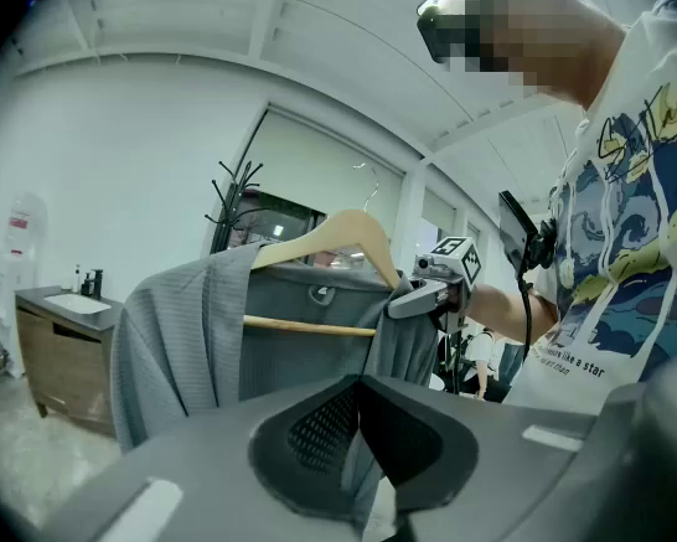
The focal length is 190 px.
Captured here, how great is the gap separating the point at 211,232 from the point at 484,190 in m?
3.016

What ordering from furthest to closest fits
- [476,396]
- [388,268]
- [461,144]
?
[461,144] > [476,396] > [388,268]

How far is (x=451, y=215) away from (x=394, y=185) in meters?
1.013

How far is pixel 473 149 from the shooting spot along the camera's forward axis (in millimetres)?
1492

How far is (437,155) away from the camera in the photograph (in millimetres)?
1586

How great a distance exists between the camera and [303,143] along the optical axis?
1.457 m

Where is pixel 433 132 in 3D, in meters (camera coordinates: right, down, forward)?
(0.895, -1.403, 1.498)

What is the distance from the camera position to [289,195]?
1433 millimetres

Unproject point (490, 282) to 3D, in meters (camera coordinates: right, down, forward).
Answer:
(2.444, 0.142, 2.459)

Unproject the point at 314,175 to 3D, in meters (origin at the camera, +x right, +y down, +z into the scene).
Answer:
(-0.212, -0.806, 1.509)

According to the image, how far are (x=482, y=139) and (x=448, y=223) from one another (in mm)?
1105

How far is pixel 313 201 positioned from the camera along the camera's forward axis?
1.510 metres

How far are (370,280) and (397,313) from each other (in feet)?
0.193

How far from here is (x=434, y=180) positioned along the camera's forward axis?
6.171ft

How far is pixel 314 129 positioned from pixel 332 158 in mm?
318

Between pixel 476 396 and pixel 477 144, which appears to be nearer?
pixel 476 396

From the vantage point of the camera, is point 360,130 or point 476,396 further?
point 360,130

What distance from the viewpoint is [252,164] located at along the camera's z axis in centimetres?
131.2

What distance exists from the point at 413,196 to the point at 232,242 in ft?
5.560

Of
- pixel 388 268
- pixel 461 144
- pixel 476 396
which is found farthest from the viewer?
pixel 461 144

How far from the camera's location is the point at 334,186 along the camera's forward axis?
1580mm

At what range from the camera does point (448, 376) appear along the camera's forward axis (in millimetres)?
1428
